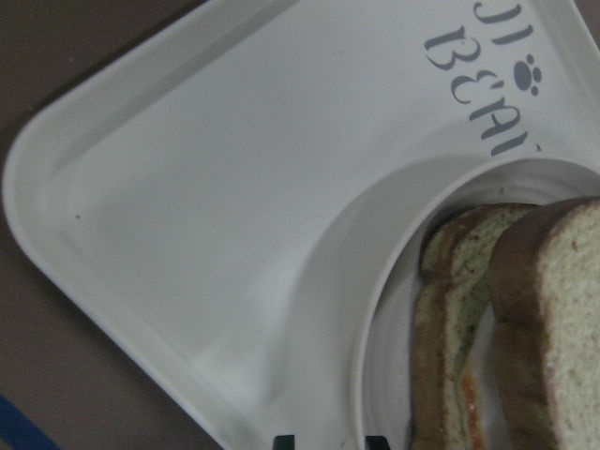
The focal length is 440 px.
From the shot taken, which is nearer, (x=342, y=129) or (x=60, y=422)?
(x=60, y=422)

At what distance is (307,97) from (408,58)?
0.055 metres

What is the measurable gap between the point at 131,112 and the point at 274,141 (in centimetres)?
5.5

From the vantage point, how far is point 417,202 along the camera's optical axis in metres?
0.204

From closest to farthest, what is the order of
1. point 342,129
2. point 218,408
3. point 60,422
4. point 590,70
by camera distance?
point 60,422
point 218,408
point 342,129
point 590,70

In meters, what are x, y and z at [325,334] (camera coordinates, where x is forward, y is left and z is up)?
(0.188, -0.011, -0.046)

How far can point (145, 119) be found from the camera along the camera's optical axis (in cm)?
16.1

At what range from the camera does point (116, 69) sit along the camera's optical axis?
156 millimetres

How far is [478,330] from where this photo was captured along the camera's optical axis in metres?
0.181

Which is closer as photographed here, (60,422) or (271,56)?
(60,422)

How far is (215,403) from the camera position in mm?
170

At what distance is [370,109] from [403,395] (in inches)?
5.03

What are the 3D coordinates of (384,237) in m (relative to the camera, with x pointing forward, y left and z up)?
(0.198, -0.038, -0.005)

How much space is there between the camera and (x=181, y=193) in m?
0.166

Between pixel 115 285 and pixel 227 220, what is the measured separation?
0.154ft

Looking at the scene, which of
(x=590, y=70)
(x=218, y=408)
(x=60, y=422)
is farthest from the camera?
(x=590, y=70)

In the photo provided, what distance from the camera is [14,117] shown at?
145 millimetres

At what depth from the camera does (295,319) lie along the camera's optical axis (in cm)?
18.3

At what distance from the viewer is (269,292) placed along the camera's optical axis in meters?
0.178

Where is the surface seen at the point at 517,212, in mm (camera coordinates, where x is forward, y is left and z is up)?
(190, -95, 7)

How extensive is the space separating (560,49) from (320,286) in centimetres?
18.8

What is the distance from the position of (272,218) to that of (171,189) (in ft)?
0.135
